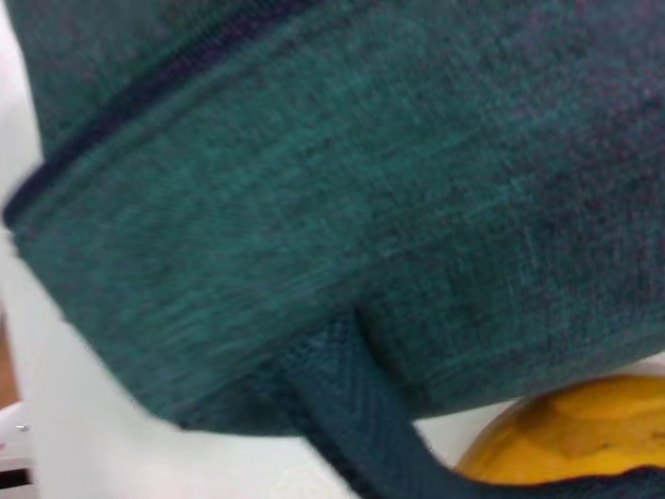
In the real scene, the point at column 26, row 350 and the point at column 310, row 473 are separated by 14.9 centimetres, point to point.
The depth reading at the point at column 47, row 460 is 29.0 centimetres.
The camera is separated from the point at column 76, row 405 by 29.3 centimetres.
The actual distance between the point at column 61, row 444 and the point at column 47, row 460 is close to 1.0 centimetres.
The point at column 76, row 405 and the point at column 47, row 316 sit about 4.6 centimetres from each other.
